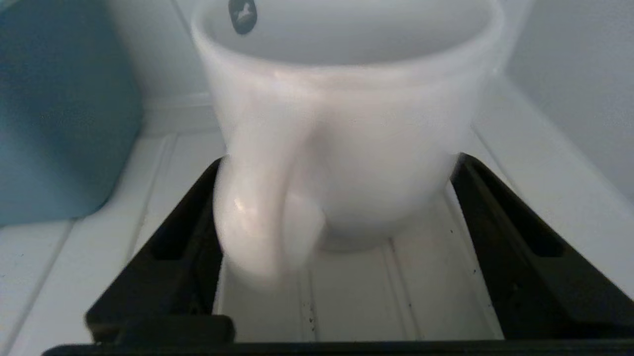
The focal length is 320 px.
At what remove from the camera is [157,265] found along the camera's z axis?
72 millimetres

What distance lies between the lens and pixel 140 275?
70 millimetres

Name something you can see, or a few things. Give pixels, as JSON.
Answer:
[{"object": "cup", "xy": [346, 124]}, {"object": "blue container", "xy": [59, 113]}]
